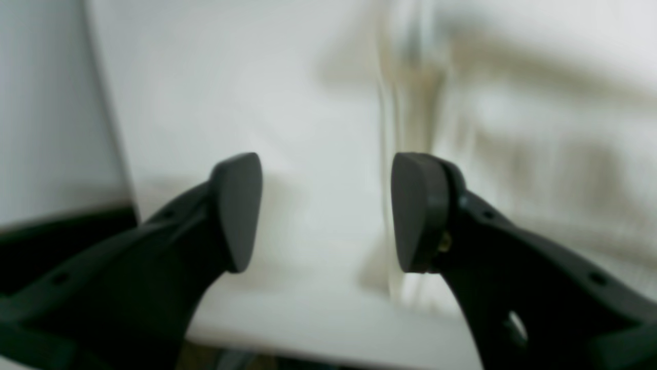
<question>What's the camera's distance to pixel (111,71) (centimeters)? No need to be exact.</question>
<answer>It's roughly 27 cm from the lens.</answer>
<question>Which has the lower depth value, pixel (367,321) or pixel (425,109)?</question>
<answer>Pixel (425,109), I think.</answer>
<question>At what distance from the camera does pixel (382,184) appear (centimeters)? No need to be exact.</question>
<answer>19 cm or so.</answer>
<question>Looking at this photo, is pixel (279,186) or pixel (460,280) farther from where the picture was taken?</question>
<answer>Pixel (279,186) is the more distant one.</answer>
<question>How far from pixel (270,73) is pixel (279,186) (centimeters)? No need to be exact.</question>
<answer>It's about 9 cm.</answer>
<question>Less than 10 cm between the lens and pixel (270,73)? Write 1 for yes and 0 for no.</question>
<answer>0</answer>
